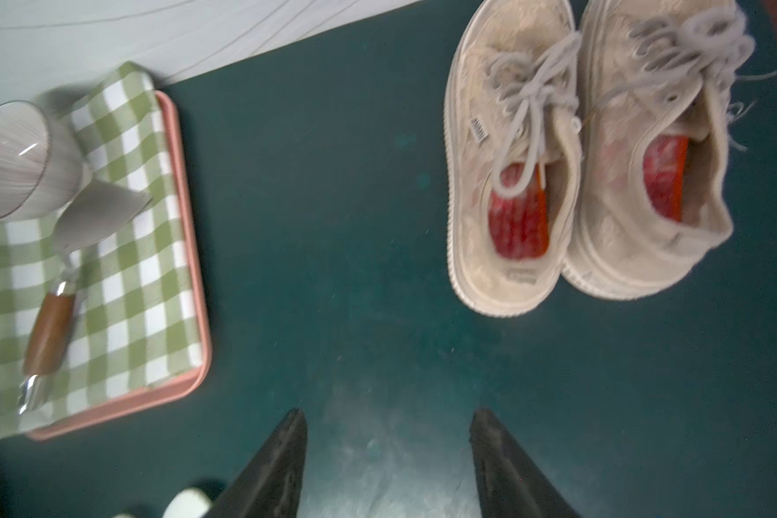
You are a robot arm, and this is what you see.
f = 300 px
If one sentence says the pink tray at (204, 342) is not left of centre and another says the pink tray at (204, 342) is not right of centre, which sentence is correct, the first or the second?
the second

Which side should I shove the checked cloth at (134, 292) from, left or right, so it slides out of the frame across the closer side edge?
right

